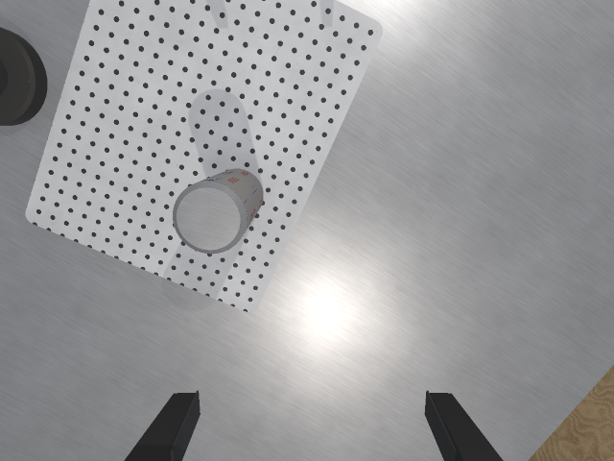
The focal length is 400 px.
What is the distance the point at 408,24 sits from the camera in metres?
0.381

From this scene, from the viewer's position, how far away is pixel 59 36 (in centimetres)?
38.1

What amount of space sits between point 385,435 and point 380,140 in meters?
0.345

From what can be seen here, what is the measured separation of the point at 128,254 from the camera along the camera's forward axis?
42.7 centimetres

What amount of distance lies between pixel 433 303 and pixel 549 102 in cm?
23.5

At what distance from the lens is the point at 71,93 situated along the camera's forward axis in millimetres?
391

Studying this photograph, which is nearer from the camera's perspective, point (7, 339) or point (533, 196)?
point (533, 196)

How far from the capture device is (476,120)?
401mm

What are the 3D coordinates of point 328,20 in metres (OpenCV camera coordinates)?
(0.020, -0.198, 0.379)

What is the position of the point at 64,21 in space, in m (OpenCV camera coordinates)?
(-0.228, -0.196, 0.378)

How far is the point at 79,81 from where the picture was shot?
0.388m

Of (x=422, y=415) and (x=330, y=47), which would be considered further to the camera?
(x=422, y=415)

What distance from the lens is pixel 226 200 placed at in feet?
0.920

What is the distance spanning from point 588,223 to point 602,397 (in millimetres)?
239

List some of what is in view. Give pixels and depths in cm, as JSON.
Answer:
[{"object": "can", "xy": [217, 210], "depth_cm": 28.2}]

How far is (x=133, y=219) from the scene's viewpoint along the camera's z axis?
41.9 cm

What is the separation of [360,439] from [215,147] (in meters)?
0.377
